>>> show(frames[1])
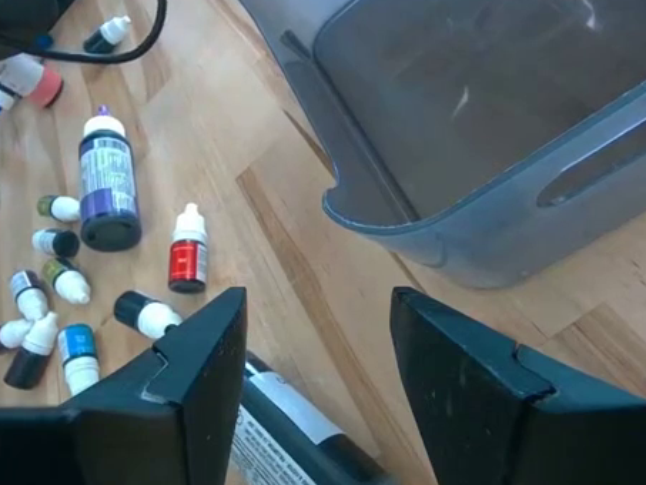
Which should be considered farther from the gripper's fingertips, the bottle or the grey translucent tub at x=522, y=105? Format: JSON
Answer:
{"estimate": "bottle"}
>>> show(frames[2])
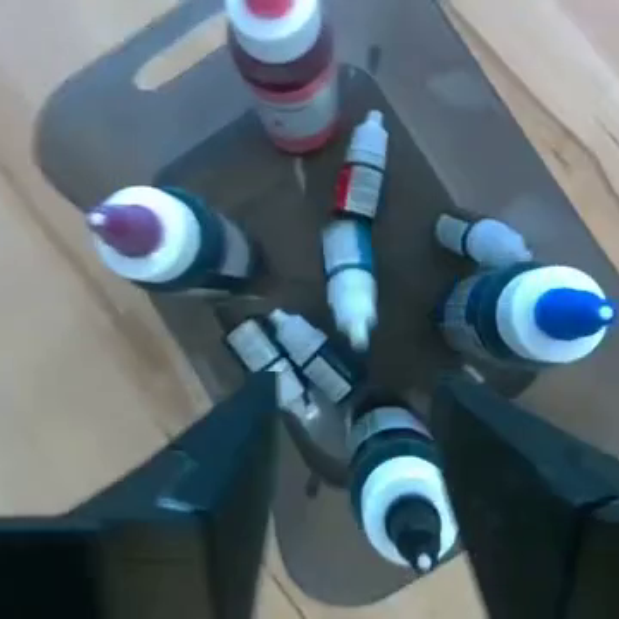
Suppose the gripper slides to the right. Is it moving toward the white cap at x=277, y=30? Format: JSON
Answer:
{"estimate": false}
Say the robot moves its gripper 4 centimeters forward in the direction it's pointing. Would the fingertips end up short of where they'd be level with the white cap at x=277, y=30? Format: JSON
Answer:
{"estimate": true}
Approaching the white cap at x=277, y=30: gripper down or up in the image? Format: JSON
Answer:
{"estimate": "up"}
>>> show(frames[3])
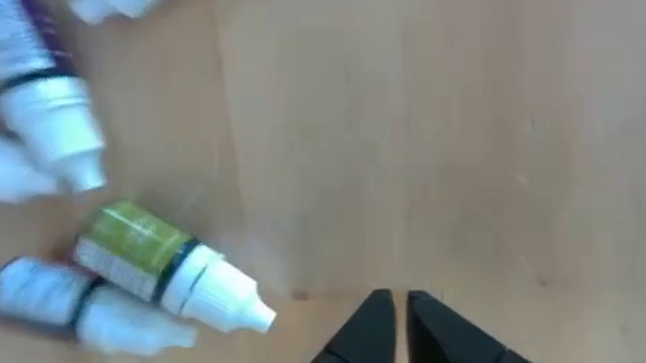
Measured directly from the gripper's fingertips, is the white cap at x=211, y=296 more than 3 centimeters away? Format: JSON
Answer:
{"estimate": true}
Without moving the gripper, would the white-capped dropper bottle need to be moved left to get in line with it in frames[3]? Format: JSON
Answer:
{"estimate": false}
